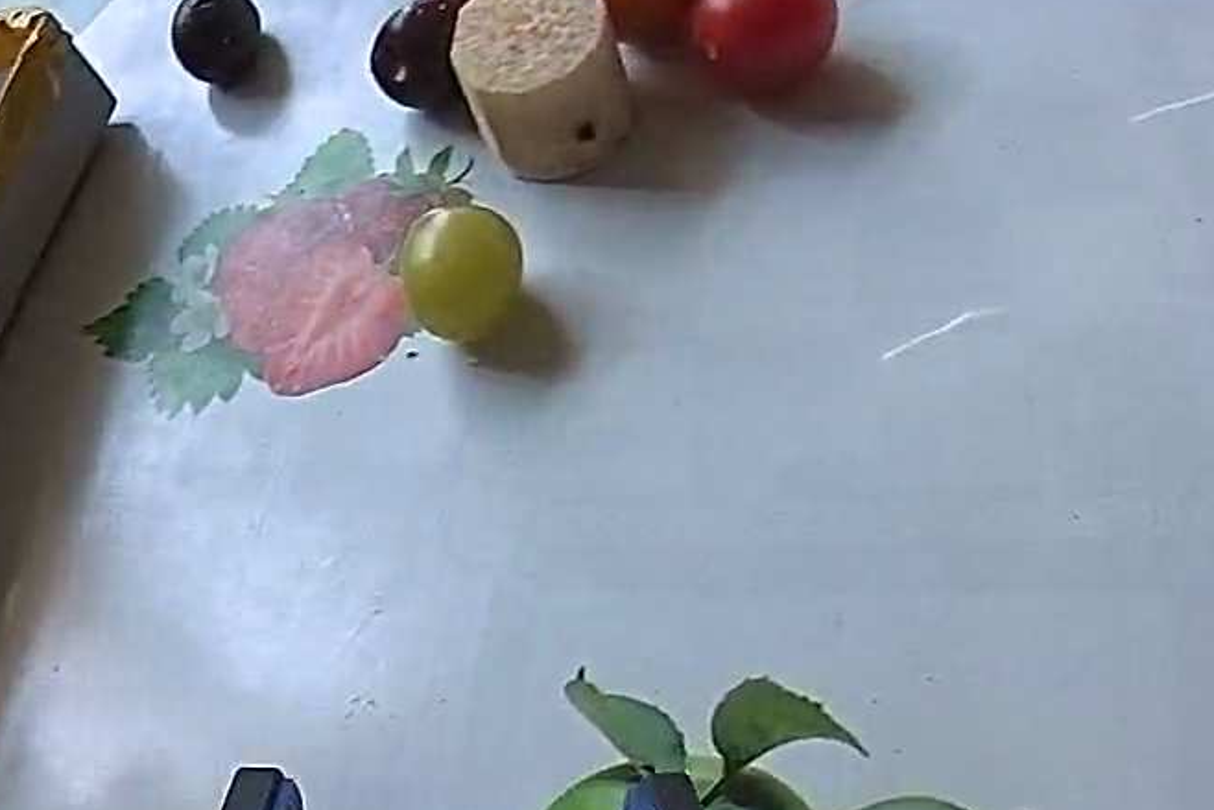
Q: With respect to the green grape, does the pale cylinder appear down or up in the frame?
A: up
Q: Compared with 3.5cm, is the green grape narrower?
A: yep
